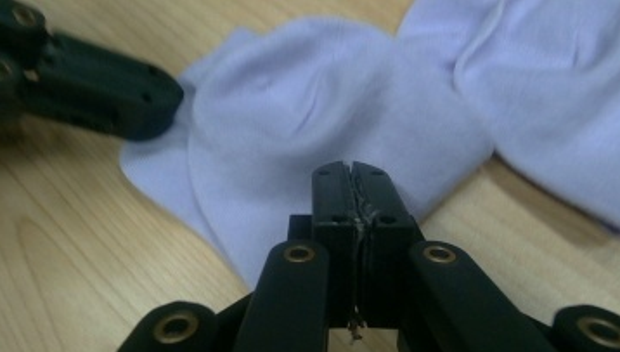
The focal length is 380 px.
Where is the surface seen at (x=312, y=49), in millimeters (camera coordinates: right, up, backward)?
(1, 43, -129)

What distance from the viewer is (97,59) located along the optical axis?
0.382ft

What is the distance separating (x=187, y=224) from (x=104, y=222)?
0.03 metres

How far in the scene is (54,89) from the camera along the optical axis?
108 mm

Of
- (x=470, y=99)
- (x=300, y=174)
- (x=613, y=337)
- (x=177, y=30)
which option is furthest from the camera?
(x=177, y=30)

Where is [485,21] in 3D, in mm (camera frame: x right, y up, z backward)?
(63, 55, -134)

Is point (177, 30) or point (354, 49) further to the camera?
point (177, 30)

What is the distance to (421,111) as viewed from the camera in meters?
0.11

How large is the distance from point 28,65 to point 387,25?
124mm

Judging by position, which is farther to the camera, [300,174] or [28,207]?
[28,207]

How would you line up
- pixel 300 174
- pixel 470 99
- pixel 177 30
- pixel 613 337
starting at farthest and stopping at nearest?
pixel 177 30
pixel 470 99
pixel 300 174
pixel 613 337

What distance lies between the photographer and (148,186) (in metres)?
0.13

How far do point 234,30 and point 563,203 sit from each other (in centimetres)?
13.7

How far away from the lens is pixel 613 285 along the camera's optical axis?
0.10 metres

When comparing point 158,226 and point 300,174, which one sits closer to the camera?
point 300,174

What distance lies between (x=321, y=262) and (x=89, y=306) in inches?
3.55

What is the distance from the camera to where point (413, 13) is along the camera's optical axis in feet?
0.48

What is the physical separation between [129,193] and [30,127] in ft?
0.19

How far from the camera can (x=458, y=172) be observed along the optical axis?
11.4cm

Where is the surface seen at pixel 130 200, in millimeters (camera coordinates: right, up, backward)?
(-63, -9, -131)

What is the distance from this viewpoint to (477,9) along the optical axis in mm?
138

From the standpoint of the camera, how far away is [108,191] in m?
0.13

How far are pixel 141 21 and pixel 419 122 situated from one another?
0.14m
